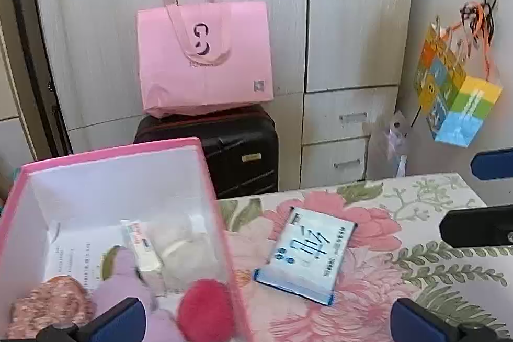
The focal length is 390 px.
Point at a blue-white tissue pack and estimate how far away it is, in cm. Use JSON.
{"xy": [304, 254], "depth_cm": 41.0}
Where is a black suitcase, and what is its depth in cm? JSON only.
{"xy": [228, 150], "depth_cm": 91.6}
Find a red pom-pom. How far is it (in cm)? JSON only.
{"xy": [206, 313], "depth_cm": 31.3}
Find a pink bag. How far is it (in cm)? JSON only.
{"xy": [205, 56], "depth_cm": 86.6}
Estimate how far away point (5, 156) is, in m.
1.078
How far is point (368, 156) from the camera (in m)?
1.328
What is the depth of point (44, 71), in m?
0.916
